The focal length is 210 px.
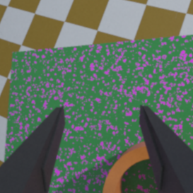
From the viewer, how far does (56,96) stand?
275 millimetres

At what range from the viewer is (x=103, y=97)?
260 mm

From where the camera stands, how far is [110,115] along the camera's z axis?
25.6 centimetres

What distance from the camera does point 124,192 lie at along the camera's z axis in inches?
9.59

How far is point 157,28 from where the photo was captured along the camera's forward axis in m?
0.252

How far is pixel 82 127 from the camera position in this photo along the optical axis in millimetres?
263
